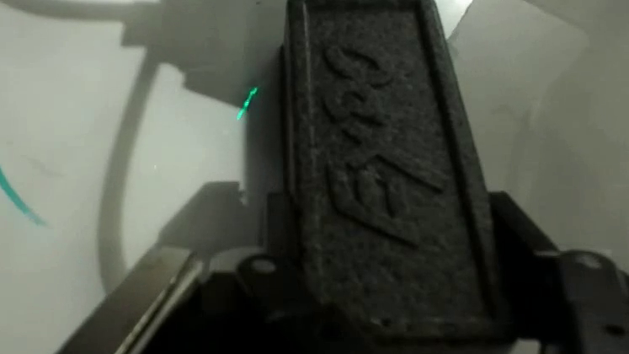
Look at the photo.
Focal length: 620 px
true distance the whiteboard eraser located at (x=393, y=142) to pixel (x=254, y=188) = 5.7 cm
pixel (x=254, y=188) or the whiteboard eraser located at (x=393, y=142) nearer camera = the whiteboard eraser located at (x=393, y=142)
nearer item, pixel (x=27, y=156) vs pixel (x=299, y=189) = pixel (x=299, y=189)
